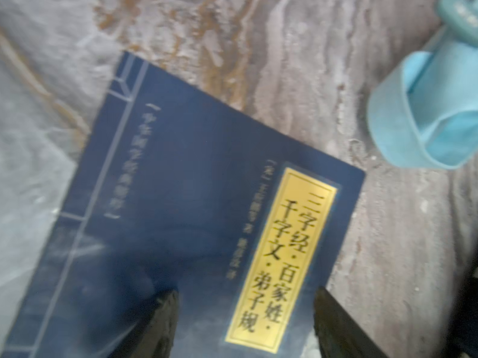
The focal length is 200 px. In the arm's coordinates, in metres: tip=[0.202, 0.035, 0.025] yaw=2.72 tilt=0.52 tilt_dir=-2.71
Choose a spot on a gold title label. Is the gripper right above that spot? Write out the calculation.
Gold title label: at (282, 262)
Going straight down, the gripper lands at: (236, 287)
Error right in the picture ≈ 0.025 m
Error up in the picture ≈ 0.009 m
Picture right, in the arm's axes = (cos(yaw), sin(yaw)) = (cos(2.72), sin(2.72)) = (-0.912, 0.409)
Picture up, in the arm's axes = (-sin(yaw), cos(yaw)) = (-0.409, -0.912)
Move = error right * picture right + error up * picture up = 0.025 * (-0.912, 0.409) + 0.009 * (-0.409, -0.912) = (-0.026, 0.002) m
Goal = tip + move = (0.202, 0.035) + (-0.026, 0.002) = (0.176, 0.037) m
Length of the move = sqrt((-0.026)^2 + 0.002^2) = 0.026 m
Lined up (within 0.02 m)? 0.026 >= 0.02, so no
